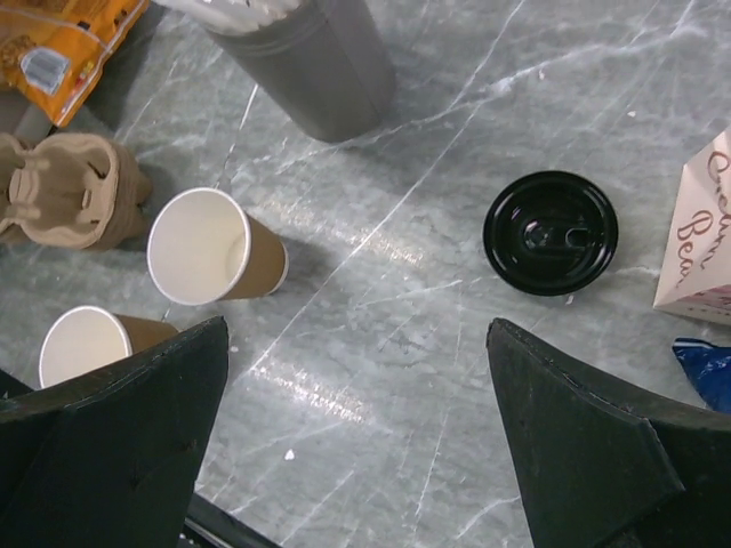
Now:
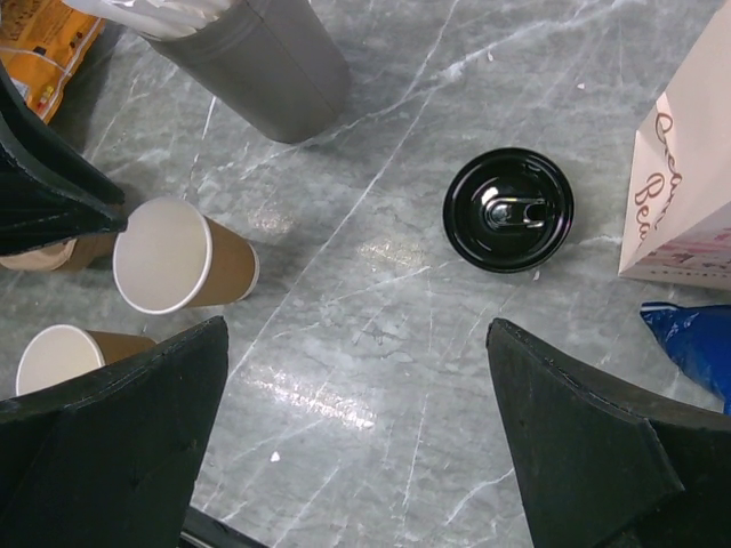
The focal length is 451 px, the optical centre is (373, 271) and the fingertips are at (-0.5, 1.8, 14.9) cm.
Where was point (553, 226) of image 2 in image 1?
[592, 253]
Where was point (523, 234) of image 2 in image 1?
[562, 258]
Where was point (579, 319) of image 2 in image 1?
[609, 347]
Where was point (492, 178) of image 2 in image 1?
[536, 200]
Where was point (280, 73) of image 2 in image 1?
[333, 74]
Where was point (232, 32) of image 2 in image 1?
[295, 31]
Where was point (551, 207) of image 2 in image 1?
[592, 234]
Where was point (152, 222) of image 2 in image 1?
[190, 210]
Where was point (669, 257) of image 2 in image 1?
[715, 299]
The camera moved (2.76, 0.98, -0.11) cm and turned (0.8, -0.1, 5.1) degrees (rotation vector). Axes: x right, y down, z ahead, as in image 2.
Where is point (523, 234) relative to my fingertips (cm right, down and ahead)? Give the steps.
Same point in image 1: (562, 258)
Lens distortion: small
Without the rotation = (562, 258) rotated by (-0.8, 0.1, -5.1) degrees = (561, 247)
Parallax in x = 561 − 523 = 38 px
Pixels from centre = 561 − 373 = 188 px
Depth = (focal length × move right − pixels from centre × move ahead) / parallax = (451 × 2.76 − 188 × (-0.11)) / 38 = (1244.76 − (-20.68)) / 38 = 1265.44 / 38 = 33.3 cm
Right of the camera = (x − centre x) × depth / focal length = (523 − 373) × 33.3 / 451 = 11.1 cm
Down from the camera = (y − centre y) × depth / focal length = (234 − 271) × 33.3 / 451 = -2.7 cm
Offset = (right, down, depth) − fingertips = (11.1, -2.7, 33.3) − (-0.5, 1.8, 14.9) = (11.6, -4.5, 18.4) cm
If I closed now, would that point be between the fingertips? no
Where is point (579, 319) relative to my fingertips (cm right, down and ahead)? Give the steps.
Same point in image 1: (609, 347)
Lens distortion: small
Without the rotation = (609, 347) rotated by (-0.8, 0.1, -5.1) degrees = (617, 332)
Parallax in x = 617 − 579 = 38 px
Pixels from centre = 617 − 373 = 244 px
Depth = (focal length × move right − pixels from centre × move ahead) / parallax = (451 × 2.76 − 244 × (-0.11)) / 38 = (1244.76 − (-26.84)) / 38 = 1271.6 / 38 = 33.5 cm
Right of the camera ≈ 15.4 cm
Down from the camera ≈ 3.5 cm
Offset = (right, down, depth) − fingertips = (15.4, 3.5, 33.5) − (-0.5, 1.8, 14.9) = (15.9, 1.7, 18.6) cm
If I closed now, would that point be between the fingertips? no
